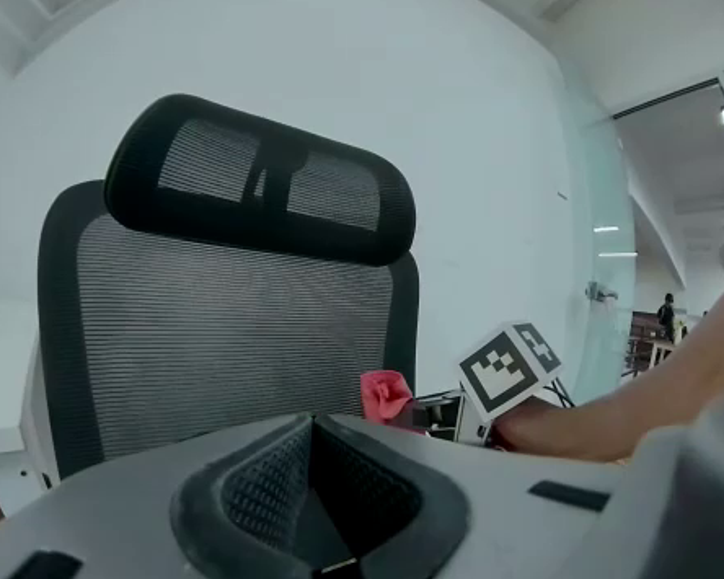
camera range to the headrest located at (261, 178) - 25.7 centimeters.
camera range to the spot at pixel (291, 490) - 7.9 centimeters.
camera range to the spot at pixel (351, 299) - 36.0 centimeters.
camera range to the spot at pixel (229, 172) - 22.8 centimeters.
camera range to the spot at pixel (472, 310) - 77.7 centimeters.
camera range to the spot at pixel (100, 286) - 16.5 centimeters.
